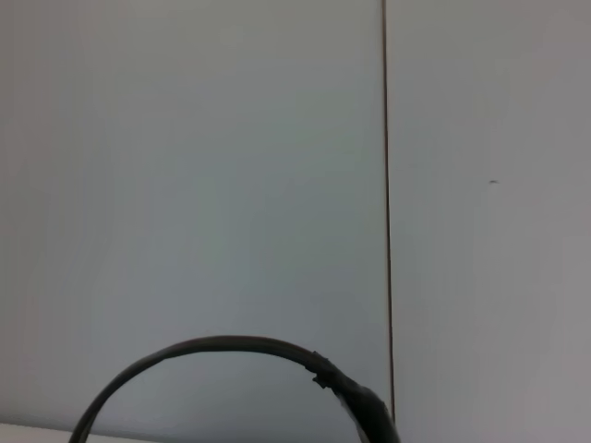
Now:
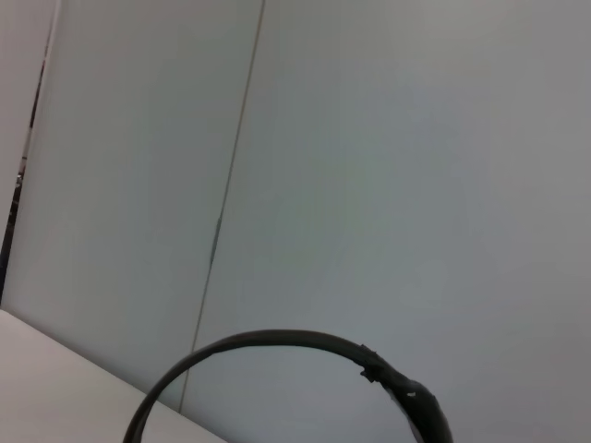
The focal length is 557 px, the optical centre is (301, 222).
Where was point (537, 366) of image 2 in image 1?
[289, 257]
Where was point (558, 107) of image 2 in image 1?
[255, 28]
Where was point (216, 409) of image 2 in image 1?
[12, 400]
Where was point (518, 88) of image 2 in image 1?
[219, 16]
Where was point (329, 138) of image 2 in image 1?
[57, 95]
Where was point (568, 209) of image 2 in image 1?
[283, 117]
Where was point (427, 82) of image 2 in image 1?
[138, 22]
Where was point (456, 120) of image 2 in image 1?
[174, 55]
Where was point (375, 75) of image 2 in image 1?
[87, 22]
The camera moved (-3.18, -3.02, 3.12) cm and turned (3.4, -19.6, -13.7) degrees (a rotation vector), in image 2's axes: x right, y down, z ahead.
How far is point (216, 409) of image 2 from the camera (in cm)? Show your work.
Same point in image 1: (12, 400)
Lens distortion: small
Corrected for the turn = (12, 400) rotated by (-3.4, 19.6, 13.7) degrees = (187, 369)
Parallax in y = 369 - 409 = -40 px
Pixels from centre = 369 - 222 = 147 px
Depth = (focal length * move down - pixels from centre * move ahead) / parallax = (557 * (-3.02) - 147 * 3.12) / (-40) = (-1682.14 - 458.64) / (-40) = -2140.78 / (-40) = 53.5 cm
